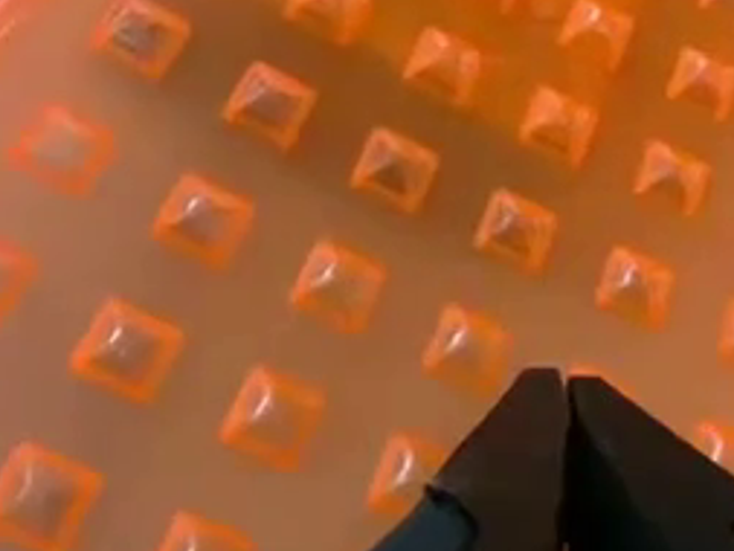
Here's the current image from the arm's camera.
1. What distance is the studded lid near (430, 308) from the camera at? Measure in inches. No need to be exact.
Roughly 5in.
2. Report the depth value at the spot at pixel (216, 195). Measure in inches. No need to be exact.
Roughly 5in.
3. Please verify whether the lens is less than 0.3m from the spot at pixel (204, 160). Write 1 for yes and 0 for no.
1
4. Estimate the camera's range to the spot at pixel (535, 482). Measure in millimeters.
Roughly 76mm.
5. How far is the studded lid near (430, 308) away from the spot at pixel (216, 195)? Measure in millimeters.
Roughly 32mm.
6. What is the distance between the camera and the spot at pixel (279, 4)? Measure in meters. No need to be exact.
Roughly 0.13m.
